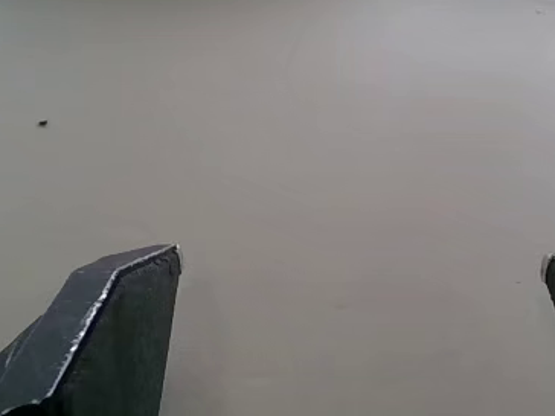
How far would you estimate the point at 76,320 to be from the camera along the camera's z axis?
69mm

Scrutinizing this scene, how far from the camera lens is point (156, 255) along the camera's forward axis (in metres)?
0.092

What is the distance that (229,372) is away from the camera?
0.094 m

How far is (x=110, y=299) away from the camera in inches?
2.88

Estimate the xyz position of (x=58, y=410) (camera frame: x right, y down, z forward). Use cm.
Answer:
(-2.1, 2.0, 5.9)

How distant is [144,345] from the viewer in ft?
0.267

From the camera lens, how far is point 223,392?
0.092 meters

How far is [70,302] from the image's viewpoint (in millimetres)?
72

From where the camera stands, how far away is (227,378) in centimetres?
9.4

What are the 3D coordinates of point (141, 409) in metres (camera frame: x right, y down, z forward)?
(-0.018, 0.027, 0.079)

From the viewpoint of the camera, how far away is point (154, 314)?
0.087 metres
